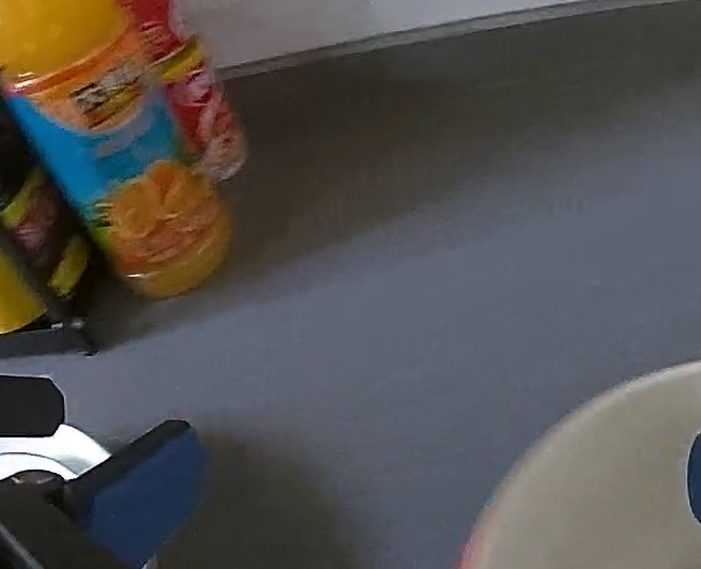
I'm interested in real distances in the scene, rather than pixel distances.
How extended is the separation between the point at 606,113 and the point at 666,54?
7.3 cm

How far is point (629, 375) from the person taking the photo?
37.5 cm

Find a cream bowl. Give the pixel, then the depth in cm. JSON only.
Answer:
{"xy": [636, 497], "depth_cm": 25.8}

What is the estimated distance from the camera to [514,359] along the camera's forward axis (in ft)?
1.325

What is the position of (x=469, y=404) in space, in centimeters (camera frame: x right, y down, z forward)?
(5.9, 6.1, 39.3)

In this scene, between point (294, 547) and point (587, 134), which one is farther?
point (587, 134)

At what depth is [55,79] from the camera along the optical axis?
1.286 feet

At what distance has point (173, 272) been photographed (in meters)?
0.497

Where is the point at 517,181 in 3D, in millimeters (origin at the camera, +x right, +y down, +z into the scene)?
(105, -65, 493)

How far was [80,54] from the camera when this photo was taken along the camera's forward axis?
39.1 centimetres

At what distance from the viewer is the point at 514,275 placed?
442 mm

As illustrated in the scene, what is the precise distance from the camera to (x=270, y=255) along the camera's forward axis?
513 millimetres

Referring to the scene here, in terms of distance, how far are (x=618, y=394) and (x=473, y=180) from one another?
278 mm

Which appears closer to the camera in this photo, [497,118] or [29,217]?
[29,217]

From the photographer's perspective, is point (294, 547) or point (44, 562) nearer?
point (44, 562)

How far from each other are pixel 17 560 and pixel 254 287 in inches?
16.52

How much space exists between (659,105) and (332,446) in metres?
0.316

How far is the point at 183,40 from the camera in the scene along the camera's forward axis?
0.526 metres
